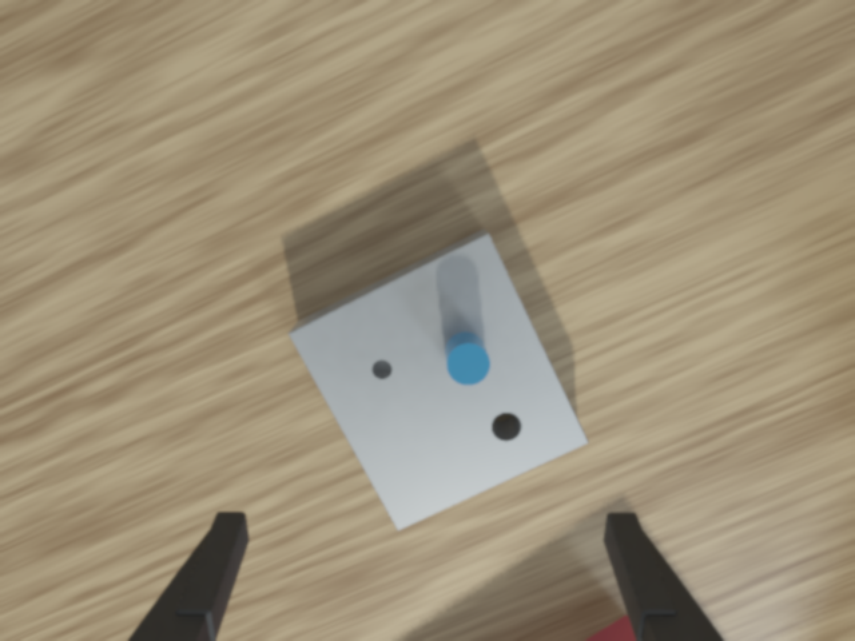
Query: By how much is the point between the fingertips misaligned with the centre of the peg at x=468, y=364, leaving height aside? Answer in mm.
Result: 18
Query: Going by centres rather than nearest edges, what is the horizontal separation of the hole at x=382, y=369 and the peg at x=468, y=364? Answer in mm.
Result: 29
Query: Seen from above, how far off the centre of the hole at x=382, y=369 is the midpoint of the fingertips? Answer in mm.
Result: 16
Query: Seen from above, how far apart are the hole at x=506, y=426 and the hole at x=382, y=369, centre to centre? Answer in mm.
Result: 47
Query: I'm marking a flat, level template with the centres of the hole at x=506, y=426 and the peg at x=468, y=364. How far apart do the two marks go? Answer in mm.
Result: 30
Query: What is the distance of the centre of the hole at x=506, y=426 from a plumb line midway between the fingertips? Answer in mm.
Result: 32
